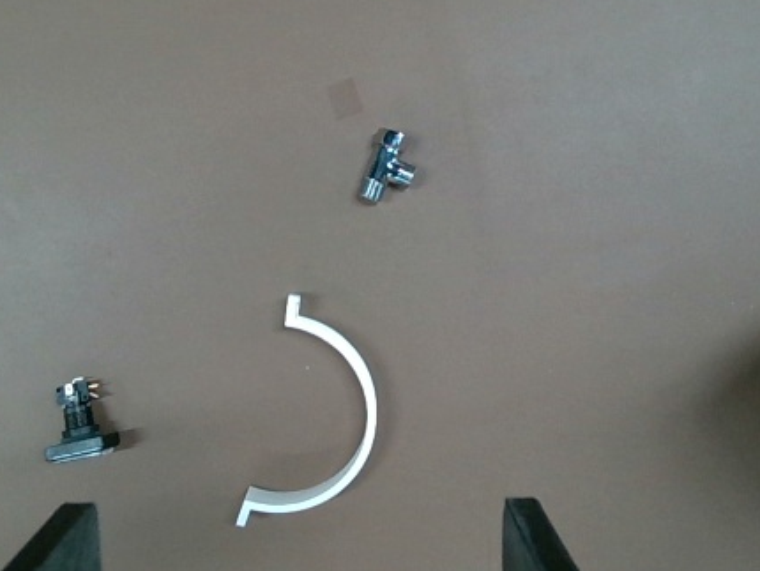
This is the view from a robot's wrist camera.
How far is the fingertip position from the metal fitting at (387,170)? 16.2 inches
How far is the fingertip position from the white curved strip? 16.9 inches
